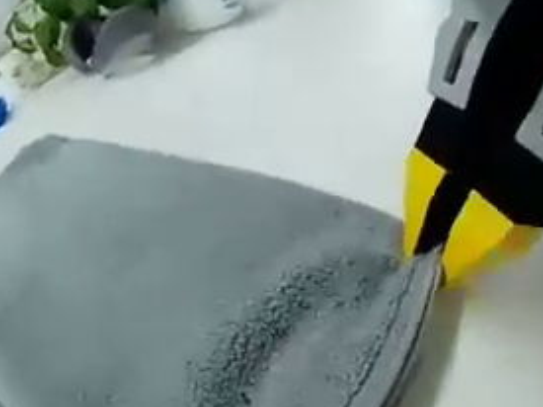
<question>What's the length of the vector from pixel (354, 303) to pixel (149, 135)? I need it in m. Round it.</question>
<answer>0.25m</answer>
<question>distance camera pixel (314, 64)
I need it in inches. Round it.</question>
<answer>16in</answer>
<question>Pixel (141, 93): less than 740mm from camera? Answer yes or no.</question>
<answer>yes</answer>
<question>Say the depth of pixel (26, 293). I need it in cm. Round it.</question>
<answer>18cm</answer>
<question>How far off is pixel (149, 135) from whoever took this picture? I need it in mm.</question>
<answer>332mm</answer>
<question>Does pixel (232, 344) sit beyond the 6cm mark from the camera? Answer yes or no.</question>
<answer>yes</answer>
